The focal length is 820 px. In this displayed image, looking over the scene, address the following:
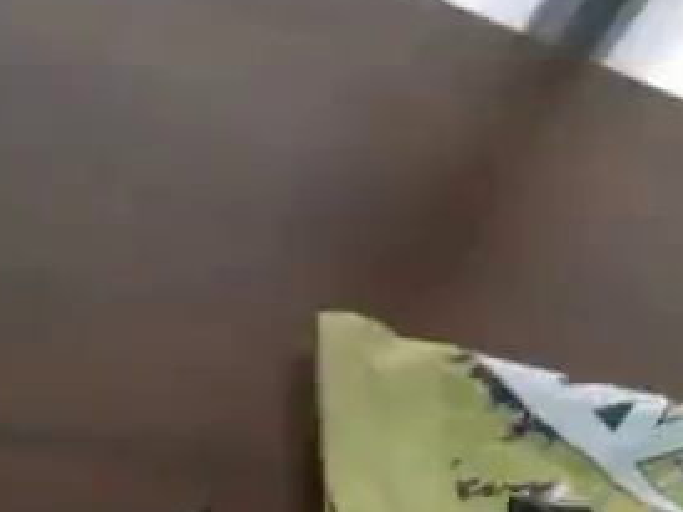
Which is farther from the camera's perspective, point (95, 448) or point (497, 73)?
point (497, 73)

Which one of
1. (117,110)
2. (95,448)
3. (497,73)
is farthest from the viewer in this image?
(497,73)

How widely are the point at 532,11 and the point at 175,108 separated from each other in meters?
0.494

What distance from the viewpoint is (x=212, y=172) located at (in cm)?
38.5

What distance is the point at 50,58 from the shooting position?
0.390 metres

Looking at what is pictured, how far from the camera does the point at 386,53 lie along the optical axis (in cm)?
52.4

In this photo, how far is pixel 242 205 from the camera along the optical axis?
0.379 m

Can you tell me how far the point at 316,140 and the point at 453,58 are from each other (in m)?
0.163

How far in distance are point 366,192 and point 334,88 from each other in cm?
8.2

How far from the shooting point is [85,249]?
0.322m

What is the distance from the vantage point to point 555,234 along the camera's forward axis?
1.561ft

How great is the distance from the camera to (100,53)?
0.408 meters

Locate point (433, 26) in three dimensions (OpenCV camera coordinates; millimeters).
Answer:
(62, -155, 573)

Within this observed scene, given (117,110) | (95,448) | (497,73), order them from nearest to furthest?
(95,448) < (117,110) < (497,73)

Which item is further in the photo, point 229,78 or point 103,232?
point 229,78

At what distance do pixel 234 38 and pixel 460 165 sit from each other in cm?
14.6

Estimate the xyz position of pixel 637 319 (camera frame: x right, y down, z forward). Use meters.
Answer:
(0.164, 0.036, 0.456)

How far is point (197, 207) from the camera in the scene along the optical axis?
36.5cm

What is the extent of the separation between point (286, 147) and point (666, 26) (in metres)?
0.555

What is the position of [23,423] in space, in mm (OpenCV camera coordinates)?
(-105, 55, 265)

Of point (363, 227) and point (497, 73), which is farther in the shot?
point (497, 73)

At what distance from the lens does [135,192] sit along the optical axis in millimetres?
355

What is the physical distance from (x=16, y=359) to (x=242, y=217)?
0.129 metres
